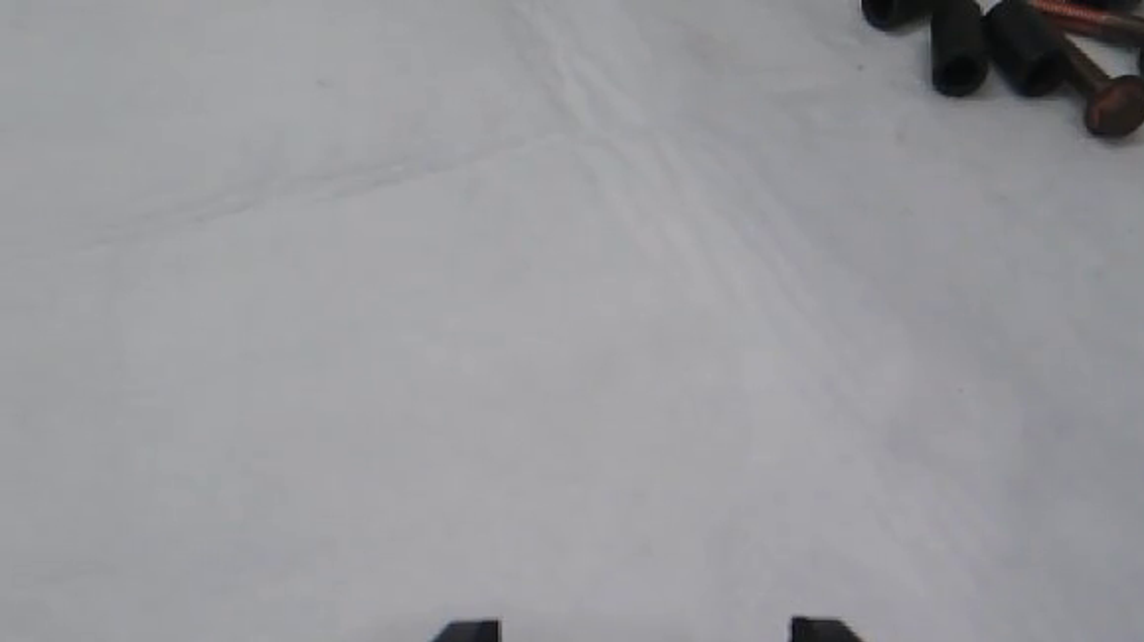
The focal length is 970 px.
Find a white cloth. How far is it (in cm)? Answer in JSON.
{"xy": [595, 356], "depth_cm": 26.0}
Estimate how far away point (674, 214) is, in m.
0.295
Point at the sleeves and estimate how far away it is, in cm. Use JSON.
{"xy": [963, 40], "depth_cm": 33.3}
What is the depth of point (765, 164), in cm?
31.1
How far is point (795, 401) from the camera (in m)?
0.254
